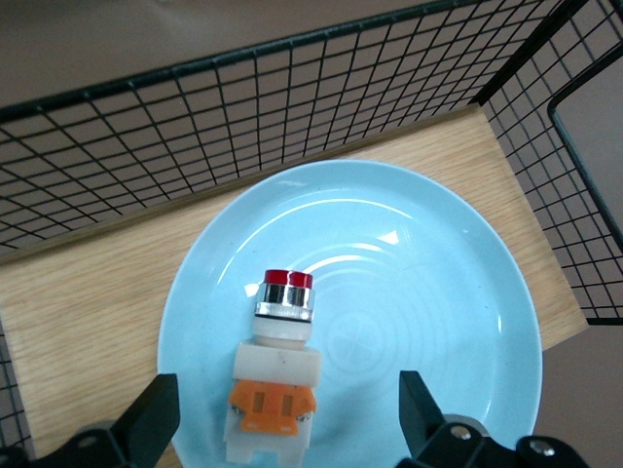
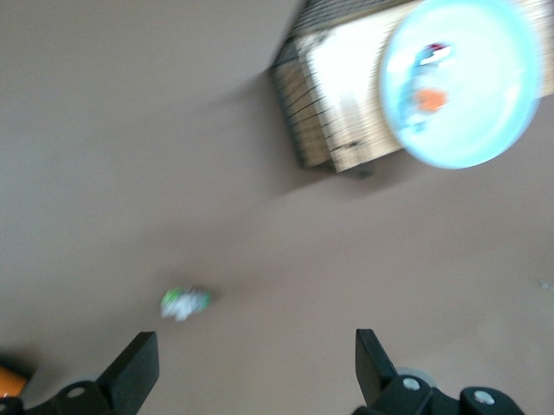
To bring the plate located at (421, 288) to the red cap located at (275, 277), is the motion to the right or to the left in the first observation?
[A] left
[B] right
[A] left

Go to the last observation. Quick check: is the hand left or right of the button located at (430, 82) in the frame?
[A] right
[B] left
[B] left

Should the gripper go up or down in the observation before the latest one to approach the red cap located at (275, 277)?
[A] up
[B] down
[A] up

